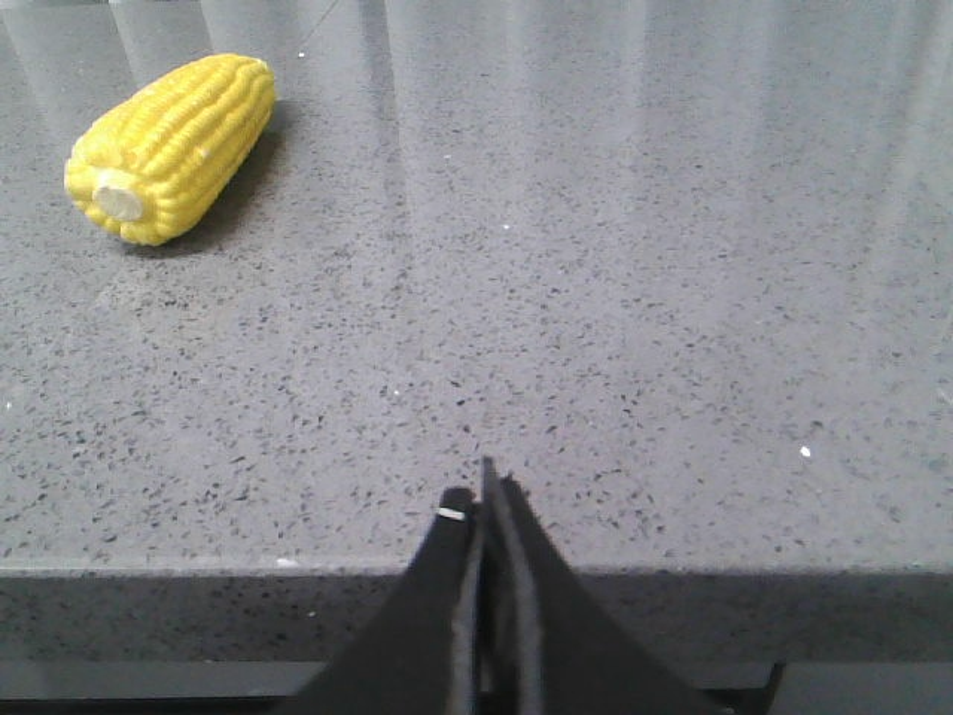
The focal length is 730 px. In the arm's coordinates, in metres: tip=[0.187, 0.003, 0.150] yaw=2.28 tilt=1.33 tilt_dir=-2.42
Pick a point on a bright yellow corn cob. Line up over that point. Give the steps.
Bright yellow corn cob: pixel (173, 146)
Going straight down, the gripper lands at: (507, 694)
Offset right in the image: about -0.114 m
Offset up in the image: about 0.190 m
Image right, in the arm's axes = (cos(yaw), sin(yaw)) = (cos(2.28), sin(2.28)) = (-0.651, 0.759)
Image up, in the arm's axes = (-sin(yaw), cos(yaw)) = (-0.759, -0.651)
Move = offset right * image right + offset up * image up = -0.114 * (-0.651, 0.759) + 0.190 * (-0.759, -0.651) = (-0.070, -0.210) m
Target = tip + move = (0.187, 0.003) + (-0.070, -0.210) = (0.117, -0.207) m
Distance to move = sqrt((-0.070)^2 + (-0.210)^2) = 0.221 m
Already lined up (within 0.02 m)? 0.221 >= 0.02, so no
